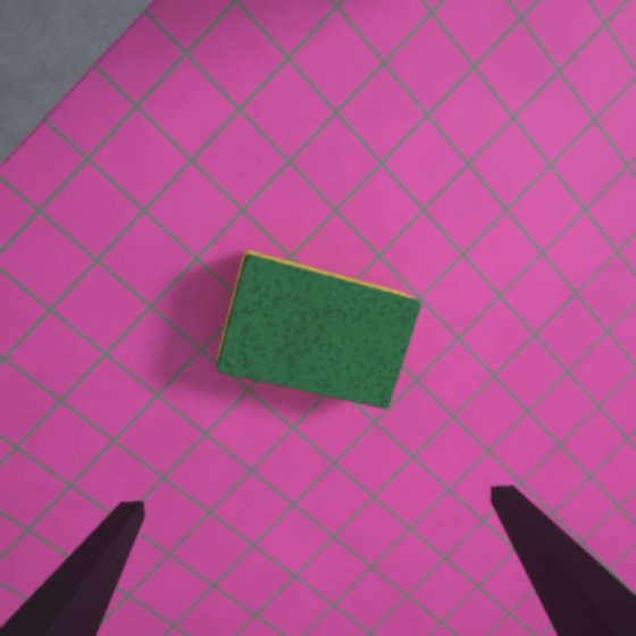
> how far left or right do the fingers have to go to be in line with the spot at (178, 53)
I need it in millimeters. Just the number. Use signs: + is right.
-65
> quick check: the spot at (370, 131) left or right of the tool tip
right
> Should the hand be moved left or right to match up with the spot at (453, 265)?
right
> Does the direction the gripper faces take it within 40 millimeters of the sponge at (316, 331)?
Yes
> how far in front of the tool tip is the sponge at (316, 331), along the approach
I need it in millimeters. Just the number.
113
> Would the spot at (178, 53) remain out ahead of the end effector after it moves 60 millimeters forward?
Yes
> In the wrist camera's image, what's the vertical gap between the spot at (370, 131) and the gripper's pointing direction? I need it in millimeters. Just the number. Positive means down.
-123
